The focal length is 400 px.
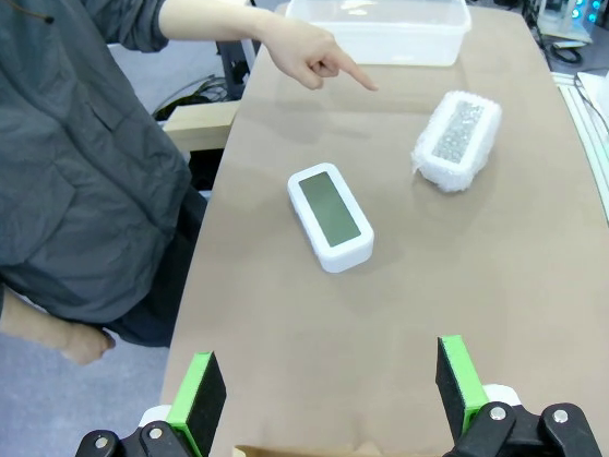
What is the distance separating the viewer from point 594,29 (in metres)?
2.18

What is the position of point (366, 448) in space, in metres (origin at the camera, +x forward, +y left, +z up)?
(0.377, -0.064, -0.236)

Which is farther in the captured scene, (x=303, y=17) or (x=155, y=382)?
(x=155, y=382)

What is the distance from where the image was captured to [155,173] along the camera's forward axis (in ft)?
2.09

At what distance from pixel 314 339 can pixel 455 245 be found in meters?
0.21

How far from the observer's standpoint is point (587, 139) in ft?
2.35

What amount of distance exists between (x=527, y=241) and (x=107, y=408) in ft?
5.02

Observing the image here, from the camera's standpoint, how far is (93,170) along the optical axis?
1.662ft

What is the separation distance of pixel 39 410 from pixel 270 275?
156.4cm

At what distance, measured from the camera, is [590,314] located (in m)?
0.41

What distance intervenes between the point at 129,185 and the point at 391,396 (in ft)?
1.57

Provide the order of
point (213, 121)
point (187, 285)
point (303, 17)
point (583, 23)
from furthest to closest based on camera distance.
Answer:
point (583, 23) > point (213, 121) > point (303, 17) > point (187, 285)

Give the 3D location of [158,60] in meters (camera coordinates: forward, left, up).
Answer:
(2.491, 1.028, 1.178)

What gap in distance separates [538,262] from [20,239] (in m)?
0.68

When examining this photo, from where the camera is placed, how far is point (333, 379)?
0.42 metres

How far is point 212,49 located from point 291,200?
2.33m

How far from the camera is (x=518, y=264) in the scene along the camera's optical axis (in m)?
0.46

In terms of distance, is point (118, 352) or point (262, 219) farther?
point (118, 352)

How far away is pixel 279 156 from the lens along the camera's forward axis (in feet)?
1.97

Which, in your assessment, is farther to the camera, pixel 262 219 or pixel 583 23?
pixel 583 23

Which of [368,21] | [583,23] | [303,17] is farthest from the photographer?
[583,23]

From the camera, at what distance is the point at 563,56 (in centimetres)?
197.9

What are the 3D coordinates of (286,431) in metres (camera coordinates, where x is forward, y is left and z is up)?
(0.398, 0.022, -0.223)
